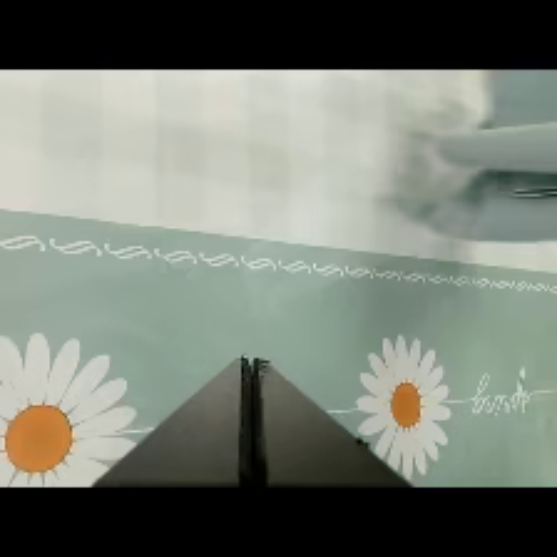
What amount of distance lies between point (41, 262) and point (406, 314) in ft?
1.039

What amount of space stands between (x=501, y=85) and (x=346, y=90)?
0.790ft

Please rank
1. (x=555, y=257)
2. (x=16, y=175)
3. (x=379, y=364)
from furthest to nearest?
(x=555, y=257), (x=379, y=364), (x=16, y=175)

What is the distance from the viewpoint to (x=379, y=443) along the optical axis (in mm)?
492

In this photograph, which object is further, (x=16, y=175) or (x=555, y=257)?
(x=555, y=257)

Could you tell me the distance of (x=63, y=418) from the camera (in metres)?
0.350

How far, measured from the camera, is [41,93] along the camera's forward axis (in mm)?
364

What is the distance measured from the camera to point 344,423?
0.474 m

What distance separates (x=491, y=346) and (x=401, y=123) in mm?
238

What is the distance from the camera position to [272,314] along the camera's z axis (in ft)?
1.462

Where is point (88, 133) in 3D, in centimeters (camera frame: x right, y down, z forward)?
(-10.9, -9.8, 37.8)

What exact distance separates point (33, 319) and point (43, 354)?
0.83 inches

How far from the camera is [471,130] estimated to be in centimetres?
61.6

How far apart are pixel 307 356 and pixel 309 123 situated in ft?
0.626

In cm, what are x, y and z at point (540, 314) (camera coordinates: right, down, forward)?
(30.8, 2.9, 65.4)

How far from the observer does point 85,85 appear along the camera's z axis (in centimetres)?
38.1

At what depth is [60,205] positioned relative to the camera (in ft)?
1.193

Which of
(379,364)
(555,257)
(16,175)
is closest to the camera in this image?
(16,175)

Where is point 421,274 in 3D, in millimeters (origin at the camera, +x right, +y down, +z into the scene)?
(148, -12, 548)

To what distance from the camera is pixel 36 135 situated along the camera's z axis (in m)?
0.359

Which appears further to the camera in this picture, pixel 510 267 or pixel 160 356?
pixel 510 267

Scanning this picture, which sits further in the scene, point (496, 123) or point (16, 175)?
point (496, 123)

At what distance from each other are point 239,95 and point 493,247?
1.061 feet
